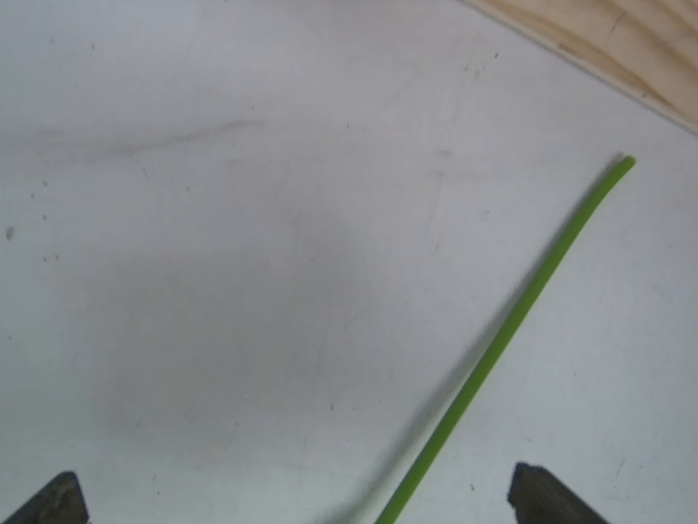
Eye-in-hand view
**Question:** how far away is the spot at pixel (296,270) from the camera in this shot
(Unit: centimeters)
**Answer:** 14.1

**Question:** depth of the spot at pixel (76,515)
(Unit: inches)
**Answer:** 3.4

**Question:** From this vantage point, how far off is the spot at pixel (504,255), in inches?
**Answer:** 6.7

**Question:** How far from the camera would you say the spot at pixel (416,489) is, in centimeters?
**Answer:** 15.0

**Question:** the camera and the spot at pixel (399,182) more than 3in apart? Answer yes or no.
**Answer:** yes

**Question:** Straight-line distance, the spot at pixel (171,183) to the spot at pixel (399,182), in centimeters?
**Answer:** 7.8

